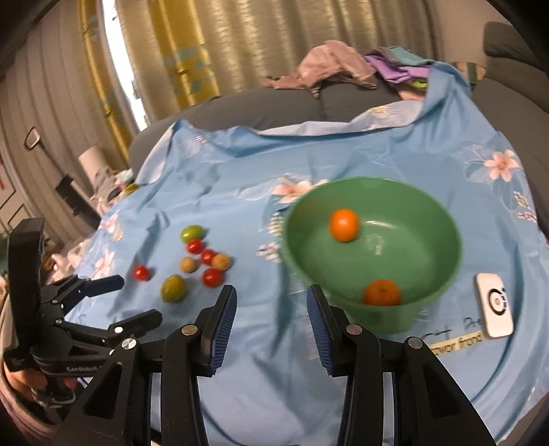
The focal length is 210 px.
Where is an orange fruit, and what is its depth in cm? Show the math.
Pixel: (343, 220)
Edge pixels: (344, 208), (344, 242)
Span in the image = 242 − 208 = 34 px
Real span ≈ 4.6 cm
Depth = focal length × real span / span in the image = 210 × 4.6 / 34 = 28.4 cm
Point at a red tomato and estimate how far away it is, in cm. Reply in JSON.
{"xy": [212, 278], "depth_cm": 27.6}
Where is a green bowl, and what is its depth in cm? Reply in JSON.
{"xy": [408, 242], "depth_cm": 25.2}
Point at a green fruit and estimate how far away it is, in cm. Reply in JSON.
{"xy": [172, 291], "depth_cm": 26.5}
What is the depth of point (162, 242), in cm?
39.4
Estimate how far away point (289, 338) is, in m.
0.205
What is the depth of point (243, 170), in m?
0.540
